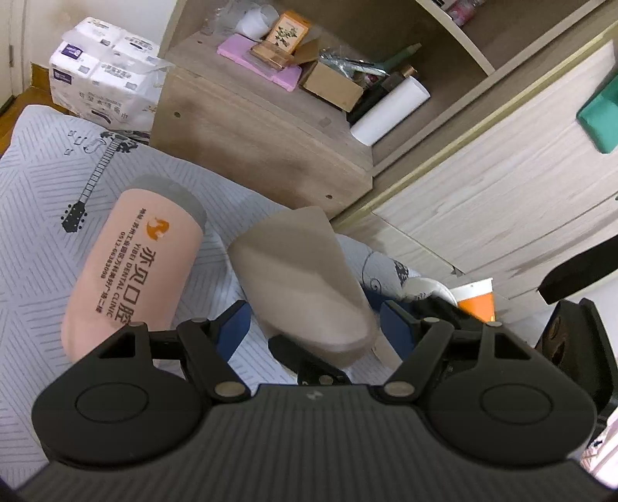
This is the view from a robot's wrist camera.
As for the beige cup at (301, 285) and the orange cup at (475, 297), the farther away is the orange cup.
The direct distance between the grey lid at (172, 192) and the point at (78, 147) works out to 12.5 cm.
For the grey lid at (172, 192) versus the point at (442, 189), the deeper object is the point at (442, 189).
The range from the camera to the point at (330, 96) is 53.7 cm.
